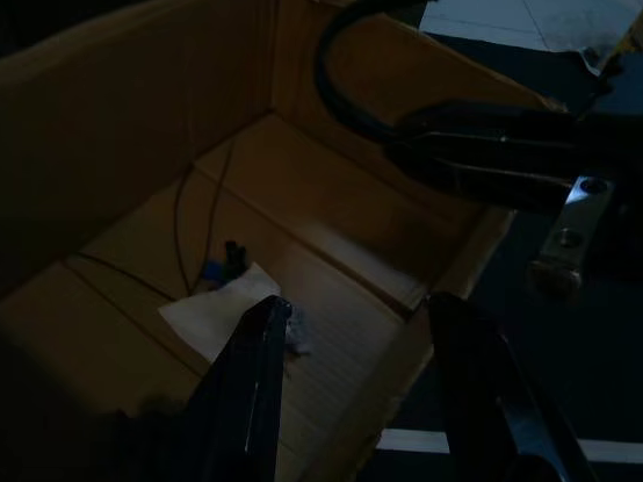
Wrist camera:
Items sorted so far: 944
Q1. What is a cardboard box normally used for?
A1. It is used for storing or carrying things.

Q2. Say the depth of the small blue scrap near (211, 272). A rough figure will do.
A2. 0.40 meters

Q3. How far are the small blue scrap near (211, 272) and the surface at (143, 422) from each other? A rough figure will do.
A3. 0.13 meters

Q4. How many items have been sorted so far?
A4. 944 items

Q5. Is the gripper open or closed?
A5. Open

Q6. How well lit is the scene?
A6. Very dimly lit

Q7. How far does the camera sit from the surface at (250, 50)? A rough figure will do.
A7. 0.46 meters

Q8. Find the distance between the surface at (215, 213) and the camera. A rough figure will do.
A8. 0.44 meters

